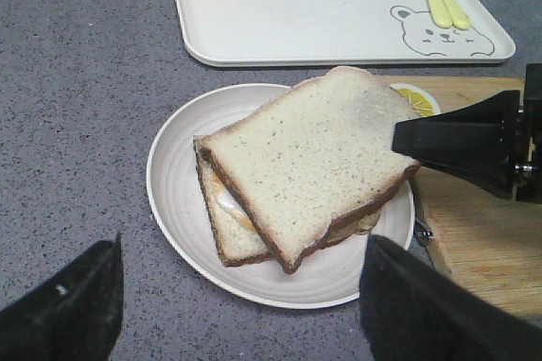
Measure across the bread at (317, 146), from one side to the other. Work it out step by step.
Physical span: about 10.7 cm
Edges: (281, 96), (365, 214)
Apparent span = sqrt((365 - 281)^2 + (214 - 96)^2) = 145 px
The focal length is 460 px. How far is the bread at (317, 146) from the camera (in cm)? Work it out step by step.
Depth = focal length * physical span / apparent span = 460 * 10.7 / 145 = 33.9 cm
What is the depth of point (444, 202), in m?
0.364
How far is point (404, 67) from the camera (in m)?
0.494
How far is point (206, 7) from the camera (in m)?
0.502
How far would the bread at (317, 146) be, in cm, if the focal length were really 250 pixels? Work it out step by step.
Depth = focal length * physical span / apparent span = 250 * 10.7 / 145 = 18.4 cm
